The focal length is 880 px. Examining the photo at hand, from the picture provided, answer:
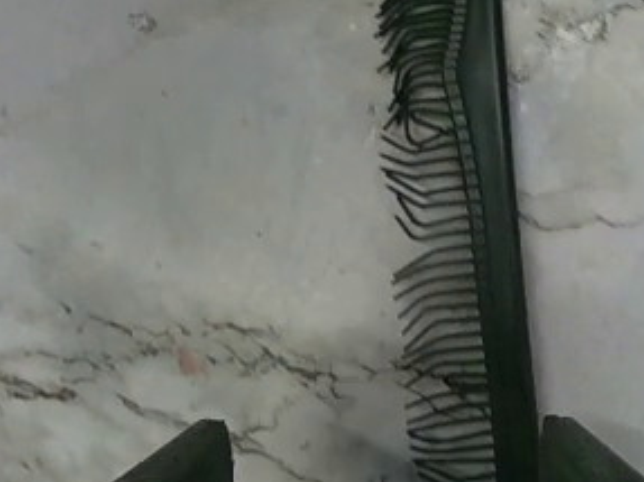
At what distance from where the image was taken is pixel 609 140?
6.16 inches

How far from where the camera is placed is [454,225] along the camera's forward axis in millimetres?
166

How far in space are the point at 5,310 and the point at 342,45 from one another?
92mm

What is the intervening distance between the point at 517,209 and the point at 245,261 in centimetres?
5.5

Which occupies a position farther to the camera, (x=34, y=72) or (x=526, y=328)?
(x=34, y=72)

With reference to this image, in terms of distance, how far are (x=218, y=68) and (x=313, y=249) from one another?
4.0 cm

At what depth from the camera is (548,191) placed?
0.526 feet

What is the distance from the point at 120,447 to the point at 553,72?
11.8 centimetres

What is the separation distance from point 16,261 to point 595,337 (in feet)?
0.398

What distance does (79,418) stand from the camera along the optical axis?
19.4 cm

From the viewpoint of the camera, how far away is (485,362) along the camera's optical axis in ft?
0.543

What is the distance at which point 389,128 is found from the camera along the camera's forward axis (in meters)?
0.168

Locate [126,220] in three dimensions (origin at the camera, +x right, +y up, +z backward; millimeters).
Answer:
(-39, 4, -186)

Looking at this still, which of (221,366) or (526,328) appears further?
(221,366)

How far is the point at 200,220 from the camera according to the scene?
7.14 inches

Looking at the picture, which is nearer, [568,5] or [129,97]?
[568,5]

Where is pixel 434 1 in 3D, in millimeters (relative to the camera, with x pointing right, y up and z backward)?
(21, 43, -163)

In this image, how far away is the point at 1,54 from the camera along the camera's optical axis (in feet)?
0.628

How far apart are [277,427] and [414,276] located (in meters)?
0.043

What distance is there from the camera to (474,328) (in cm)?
16.6

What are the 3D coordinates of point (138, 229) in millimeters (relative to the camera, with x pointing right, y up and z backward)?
(-37, 2, -186)
